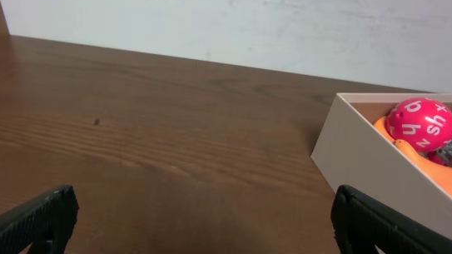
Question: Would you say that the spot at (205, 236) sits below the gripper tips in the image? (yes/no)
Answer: Yes.

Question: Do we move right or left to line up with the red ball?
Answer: Right.

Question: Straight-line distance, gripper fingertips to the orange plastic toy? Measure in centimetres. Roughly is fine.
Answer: 31 cm.

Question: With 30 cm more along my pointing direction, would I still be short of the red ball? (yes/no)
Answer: No.

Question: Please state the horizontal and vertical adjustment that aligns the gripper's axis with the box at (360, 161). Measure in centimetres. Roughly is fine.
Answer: Right: 17 cm, down: 10 cm.

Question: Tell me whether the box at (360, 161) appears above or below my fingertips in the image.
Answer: Above.

